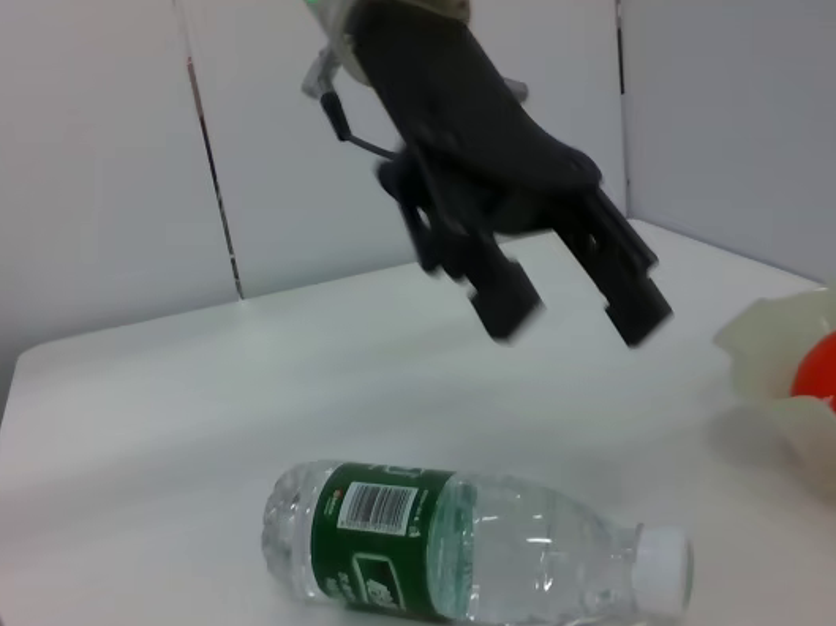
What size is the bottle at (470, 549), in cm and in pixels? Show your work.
Actual span ≈ 18.4 cm
Edge pixels: (263, 531), (691, 570)
Span in the image = √((691 - 263)² + (570 - 531)²) = 430 px
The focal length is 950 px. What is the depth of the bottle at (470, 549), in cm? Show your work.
Depth = focal length × actual span / span in the image = 950 × 18.4 / 430 = 40.7 cm
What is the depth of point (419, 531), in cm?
38.7
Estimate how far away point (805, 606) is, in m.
0.392
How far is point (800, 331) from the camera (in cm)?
54.7
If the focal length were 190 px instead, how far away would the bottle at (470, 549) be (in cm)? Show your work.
Depth = focal length × actual span / span in the image = 190 × 18.4 / 430 = 8.1 cm
